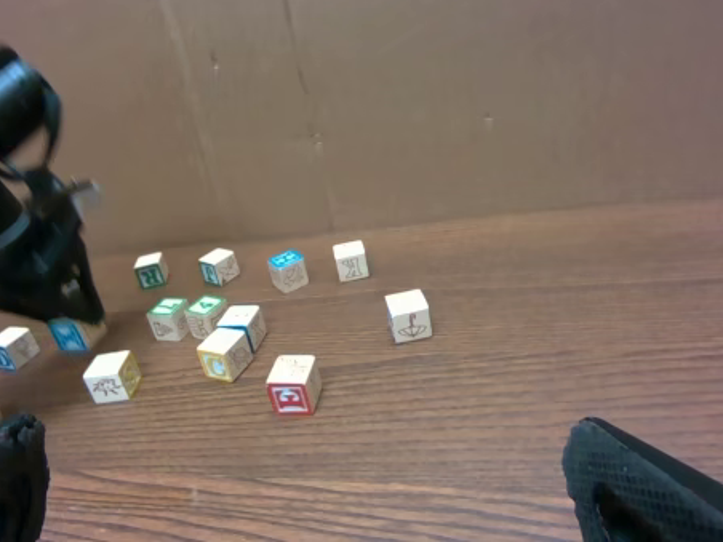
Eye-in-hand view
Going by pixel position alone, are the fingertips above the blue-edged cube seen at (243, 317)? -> No.
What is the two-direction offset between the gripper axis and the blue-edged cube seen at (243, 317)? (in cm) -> Move 6.7 cm to the left and 16.7 cm down.
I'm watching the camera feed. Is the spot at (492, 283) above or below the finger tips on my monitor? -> The spot at (492, 283) appears above the finger tips in the image.
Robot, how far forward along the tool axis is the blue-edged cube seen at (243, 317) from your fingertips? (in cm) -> Still 31.4 cm.
